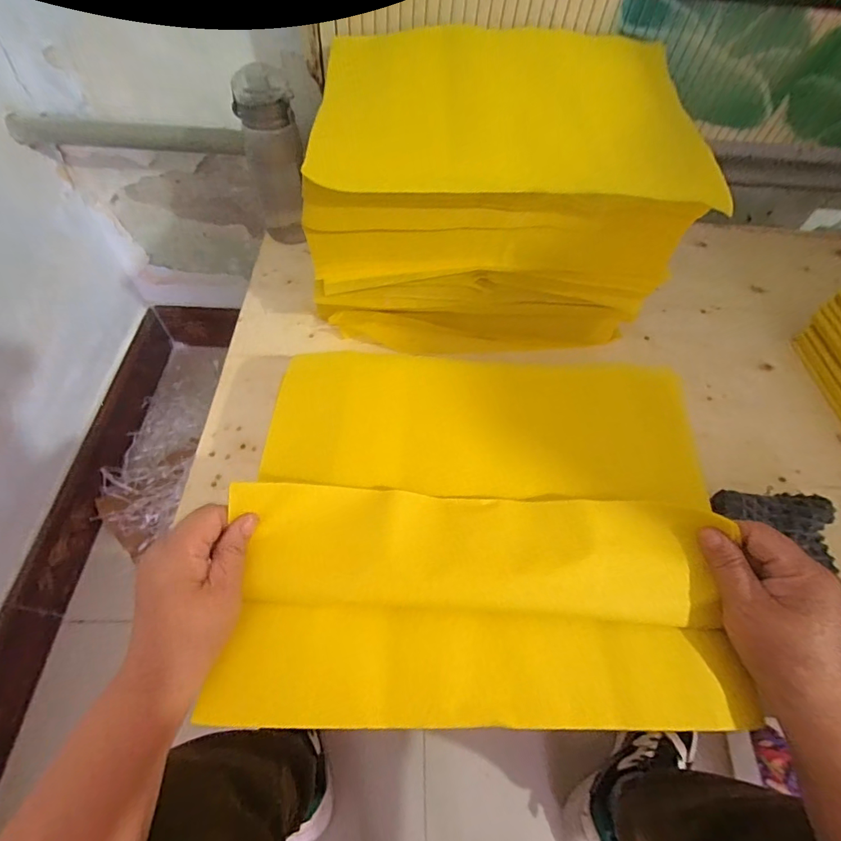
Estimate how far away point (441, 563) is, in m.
0.305
